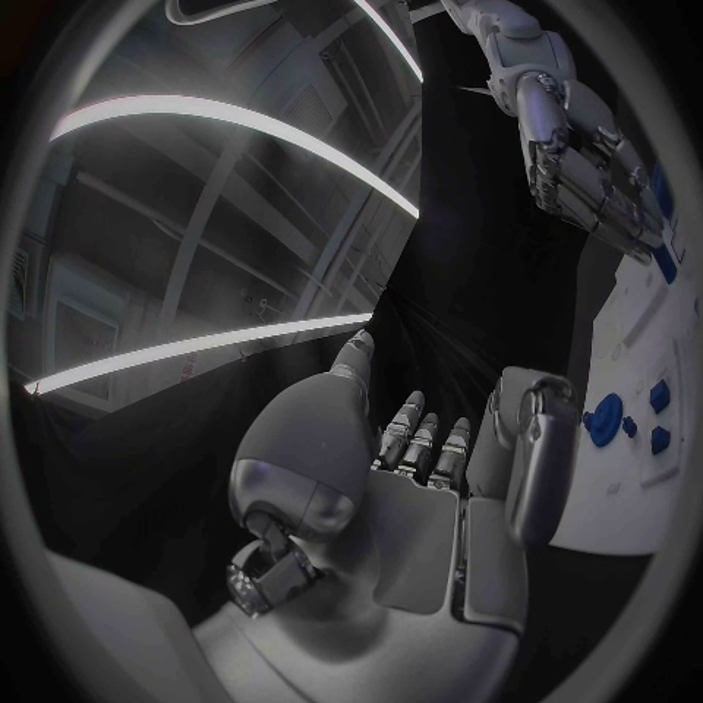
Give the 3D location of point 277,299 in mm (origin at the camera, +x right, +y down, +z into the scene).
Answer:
(-999, -561, 2424)

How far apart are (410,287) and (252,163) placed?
1826 millimetres

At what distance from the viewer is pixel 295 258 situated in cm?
235.7

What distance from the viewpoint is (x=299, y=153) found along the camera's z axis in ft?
5.796

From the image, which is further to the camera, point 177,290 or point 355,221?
point 355,221

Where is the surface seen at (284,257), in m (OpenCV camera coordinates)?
(-0.860, -0.954, 2.252)

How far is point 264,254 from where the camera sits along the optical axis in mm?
2058

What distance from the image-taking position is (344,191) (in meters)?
2.388

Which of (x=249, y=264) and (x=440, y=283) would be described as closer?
(x=440, y=283)

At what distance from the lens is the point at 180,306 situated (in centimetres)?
158.6

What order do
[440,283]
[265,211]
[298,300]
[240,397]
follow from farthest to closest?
[298,300] > [265,211] > [440,283] > [240,397]

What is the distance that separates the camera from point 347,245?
2.759 m

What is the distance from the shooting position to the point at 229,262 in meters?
1.812

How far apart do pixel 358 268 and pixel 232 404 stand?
278.8 centimetres

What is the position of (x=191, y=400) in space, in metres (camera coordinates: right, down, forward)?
(-0.686, 0.159, 0.659)

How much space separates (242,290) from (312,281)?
97.3 cm

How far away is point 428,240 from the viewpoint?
4.467 feet

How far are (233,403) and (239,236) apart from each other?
171.7 centimetres

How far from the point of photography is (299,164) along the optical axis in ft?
6.059

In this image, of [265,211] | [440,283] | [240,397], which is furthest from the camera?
[265,211]

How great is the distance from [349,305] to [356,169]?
78.20 inches

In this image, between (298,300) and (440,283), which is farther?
(298,300)

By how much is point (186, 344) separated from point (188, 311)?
881 millimetres
